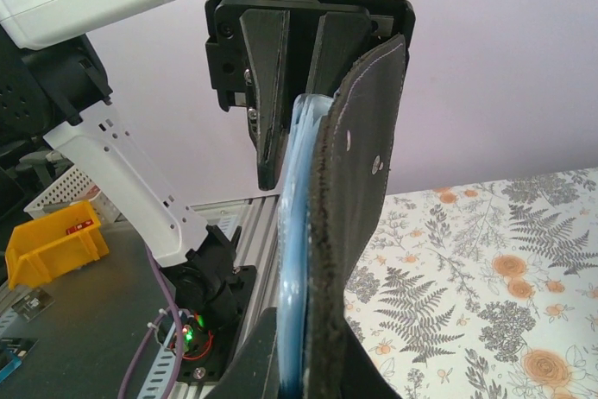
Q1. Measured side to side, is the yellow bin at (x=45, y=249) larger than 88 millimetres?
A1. Yes.

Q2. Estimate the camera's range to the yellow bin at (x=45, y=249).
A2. 0.679 metres.

